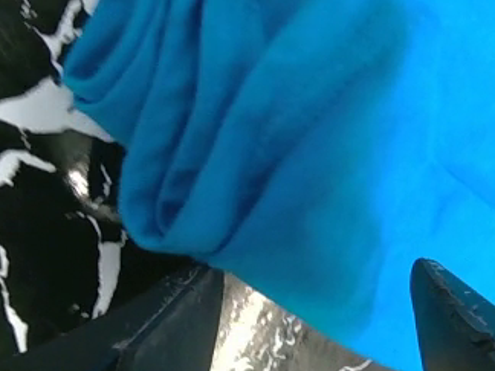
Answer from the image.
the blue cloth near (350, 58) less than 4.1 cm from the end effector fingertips no
